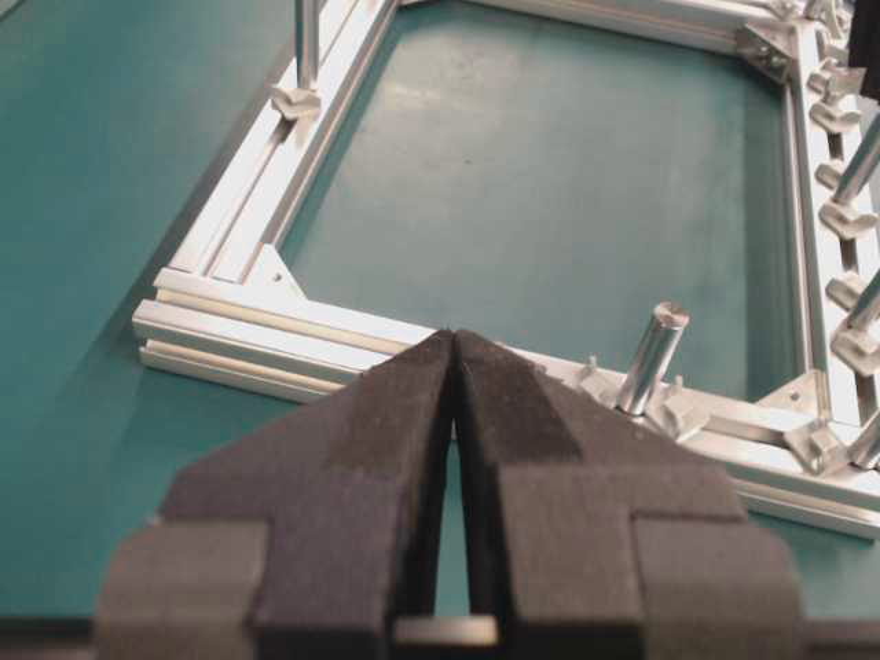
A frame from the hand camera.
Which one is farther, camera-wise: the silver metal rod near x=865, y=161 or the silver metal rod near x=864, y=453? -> the silver metal rod near x=865, y=161
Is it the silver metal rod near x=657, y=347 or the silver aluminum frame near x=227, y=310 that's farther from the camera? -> the silver aluminum frame
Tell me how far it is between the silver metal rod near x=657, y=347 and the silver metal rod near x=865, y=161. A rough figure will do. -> 7 inches
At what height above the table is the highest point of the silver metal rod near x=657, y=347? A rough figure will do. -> 3 inches
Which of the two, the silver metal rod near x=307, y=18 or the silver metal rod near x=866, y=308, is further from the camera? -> the silver metal rod near x=307, y=18
